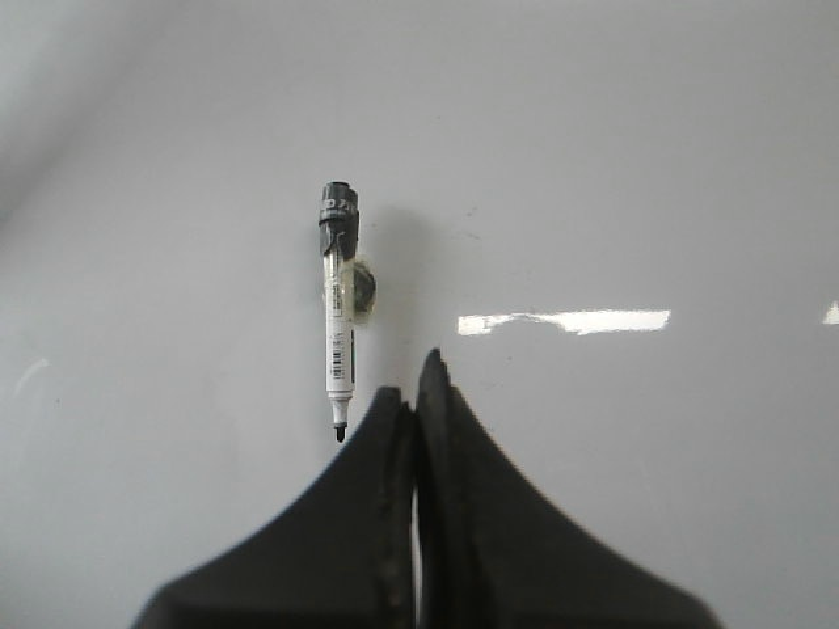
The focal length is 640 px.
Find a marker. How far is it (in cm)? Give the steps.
Location: (338, 206)
Edges: (338, 182), (338, 440)
Apparent size = 440 − 182 = 258 px
Actual size ≈ 14.0 cm
Distance from the camera = focal length × actual size ÷ apparent size = 640 × 14.0 ÷ 258 = 34.7 cm
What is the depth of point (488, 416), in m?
0.359
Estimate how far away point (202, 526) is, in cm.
35.5
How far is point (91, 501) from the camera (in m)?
0.358
